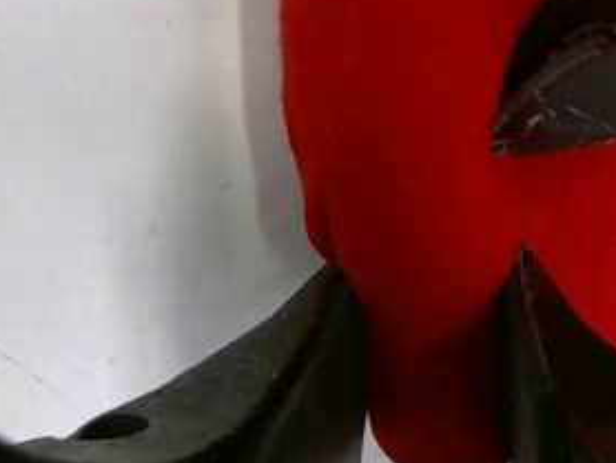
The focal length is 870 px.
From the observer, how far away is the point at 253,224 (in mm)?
148

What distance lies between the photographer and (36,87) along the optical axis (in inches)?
5.30

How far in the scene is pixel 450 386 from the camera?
12.7cm

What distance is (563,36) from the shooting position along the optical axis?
0.11m

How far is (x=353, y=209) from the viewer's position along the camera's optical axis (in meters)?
0.12

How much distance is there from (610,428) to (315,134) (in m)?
0.06

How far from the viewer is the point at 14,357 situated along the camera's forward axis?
0.15 meters

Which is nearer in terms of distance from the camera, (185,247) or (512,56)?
(512,56)

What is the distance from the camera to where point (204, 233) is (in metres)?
0.15

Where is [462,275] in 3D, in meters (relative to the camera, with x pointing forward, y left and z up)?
(0.120, -0.021, -0.006)

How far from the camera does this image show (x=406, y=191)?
116mm

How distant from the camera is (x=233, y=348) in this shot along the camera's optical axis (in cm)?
10.2

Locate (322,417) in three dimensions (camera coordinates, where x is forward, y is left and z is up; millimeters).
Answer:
(99, -2, -20)

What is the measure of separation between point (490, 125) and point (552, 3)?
19 mm

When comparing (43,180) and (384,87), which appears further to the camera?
(43,180)

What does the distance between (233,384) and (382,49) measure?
4.6 cm

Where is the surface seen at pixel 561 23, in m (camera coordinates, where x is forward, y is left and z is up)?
(0.110, -0.033, 0.028)

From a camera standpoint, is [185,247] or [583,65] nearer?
[583,65]

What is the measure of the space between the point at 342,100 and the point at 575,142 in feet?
0.12

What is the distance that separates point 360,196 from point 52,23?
52 millimetres

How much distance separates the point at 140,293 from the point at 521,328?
2.74 inches
